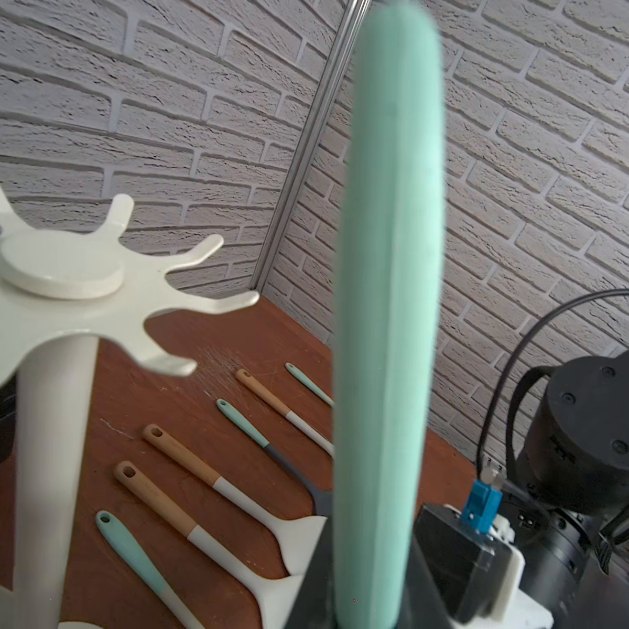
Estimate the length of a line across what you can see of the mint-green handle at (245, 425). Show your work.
True span ≈ 11.2 cm
Opposite edges: (217, 400), (267, 445)
Span in the image = √((267 − 217)² + (445 − 400)²) = 67 px
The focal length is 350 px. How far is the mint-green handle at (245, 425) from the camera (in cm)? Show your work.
Depth = focal length × true span ÷ span in the image = 350 × 11.2 ÷ 67 = 58.5 cm
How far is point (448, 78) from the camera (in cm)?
67.5
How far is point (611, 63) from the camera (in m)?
0.584
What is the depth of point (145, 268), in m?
0.113
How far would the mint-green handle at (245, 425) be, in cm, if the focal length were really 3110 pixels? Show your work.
Depth = focal length × true span ÷ span in the image = 3110 × 11.2 ÷ 67 = 519.9 cm
